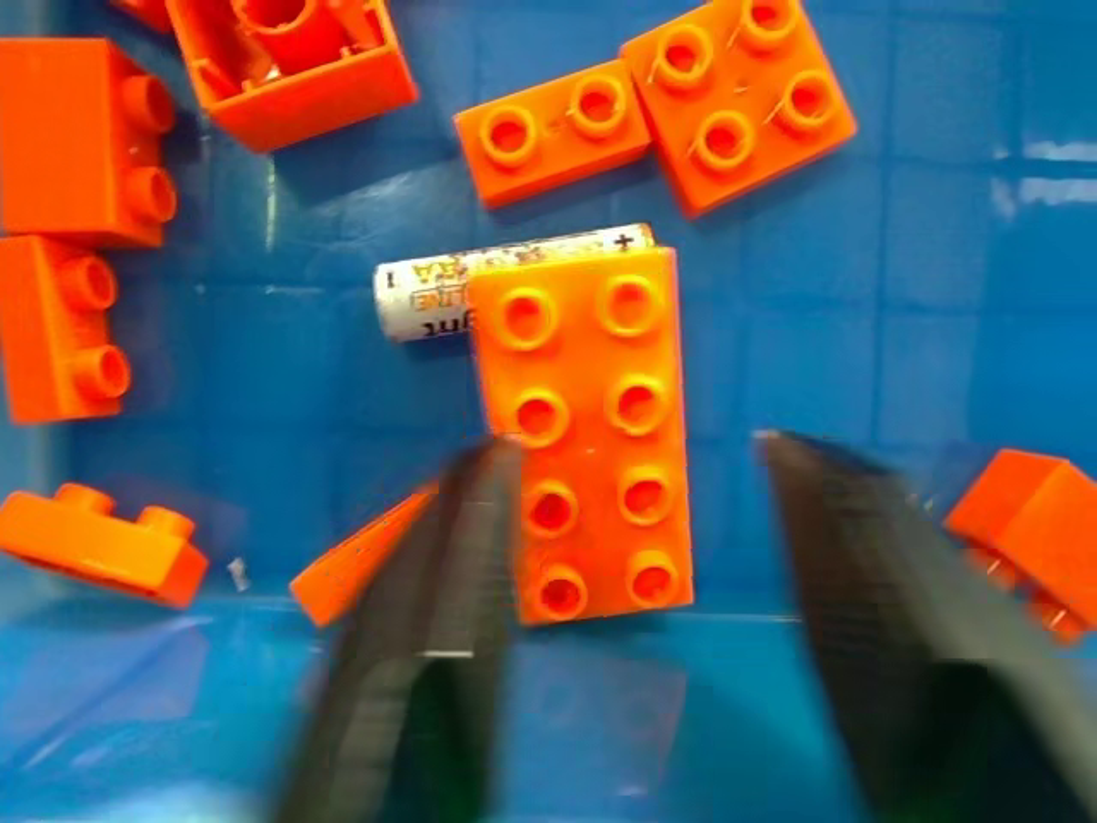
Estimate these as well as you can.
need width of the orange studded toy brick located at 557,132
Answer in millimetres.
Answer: 17mm
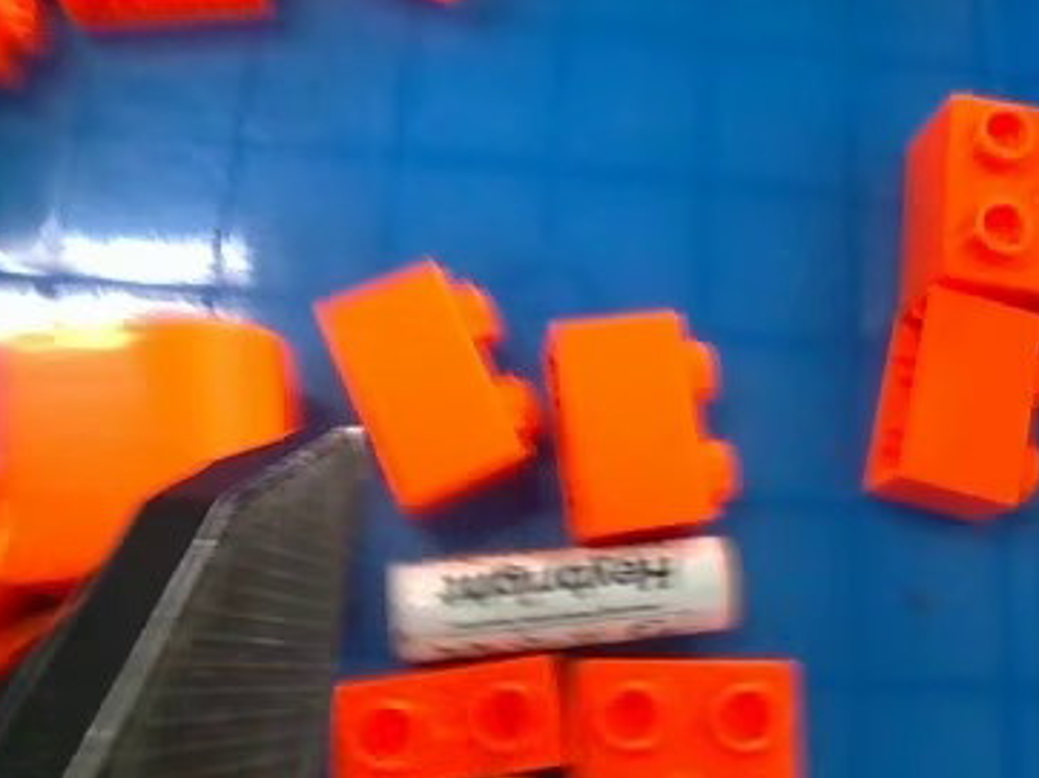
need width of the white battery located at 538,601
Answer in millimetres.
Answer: 12mm
